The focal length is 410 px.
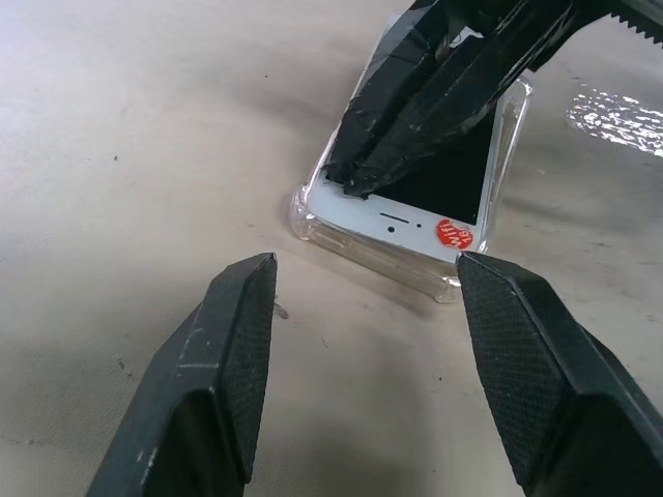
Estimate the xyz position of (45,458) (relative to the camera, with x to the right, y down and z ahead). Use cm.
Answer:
(-5.9, 4.3, 8.2)

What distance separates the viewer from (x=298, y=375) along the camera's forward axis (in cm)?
10.0

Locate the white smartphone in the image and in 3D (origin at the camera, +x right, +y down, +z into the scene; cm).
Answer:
[408,211], at (2.4, -1.2, 12.6)

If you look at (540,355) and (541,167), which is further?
(541,167)

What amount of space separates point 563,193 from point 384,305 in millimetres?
87

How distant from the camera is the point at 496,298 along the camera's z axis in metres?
0.09

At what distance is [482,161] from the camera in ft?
0.46

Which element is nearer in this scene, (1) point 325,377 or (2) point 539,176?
(1) point 325,377

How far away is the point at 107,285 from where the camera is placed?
0.11 m

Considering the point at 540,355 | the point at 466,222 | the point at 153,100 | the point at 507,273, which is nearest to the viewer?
the point at 540,355

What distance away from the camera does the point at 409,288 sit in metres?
0.12

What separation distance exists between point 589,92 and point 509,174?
8.3 centimetres

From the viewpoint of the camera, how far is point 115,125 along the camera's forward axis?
0.465ft

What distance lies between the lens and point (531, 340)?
0.07m

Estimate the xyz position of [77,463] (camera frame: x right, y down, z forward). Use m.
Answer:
(-0.052, 0.044, 0.082)

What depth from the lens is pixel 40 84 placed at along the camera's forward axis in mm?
149

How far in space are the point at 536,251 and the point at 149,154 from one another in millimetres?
132

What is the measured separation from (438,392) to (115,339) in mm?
81

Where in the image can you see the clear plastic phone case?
[507,124]
